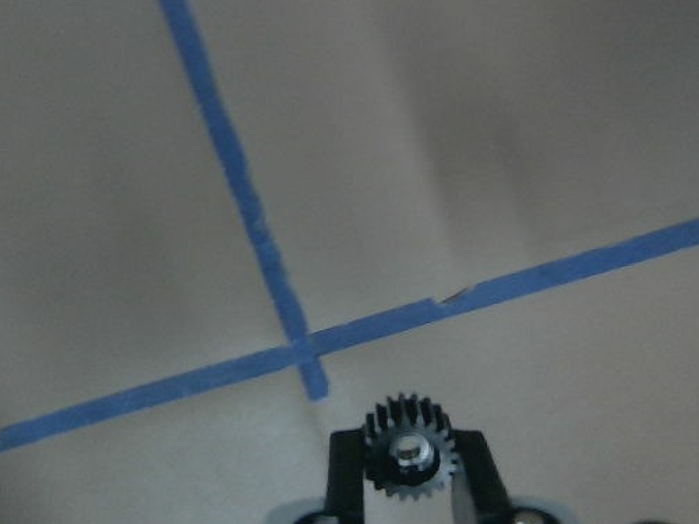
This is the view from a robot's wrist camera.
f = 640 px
the point at x=395, y=351–the point at x=653, y=195 distance (centimeters): 11.2
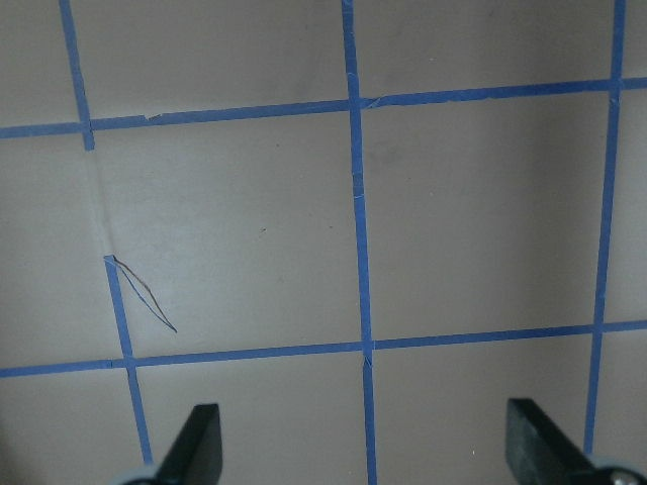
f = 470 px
the point at x=270, y=311–the point at x=330, y=337 distance (centimeters): 6.7
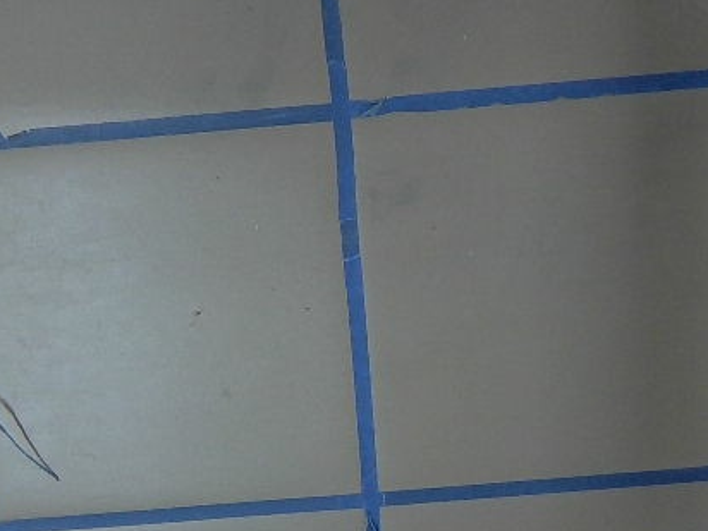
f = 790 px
the point at x=495, y=482–the point at x=447, y=200 distance (centimeters): 18.1
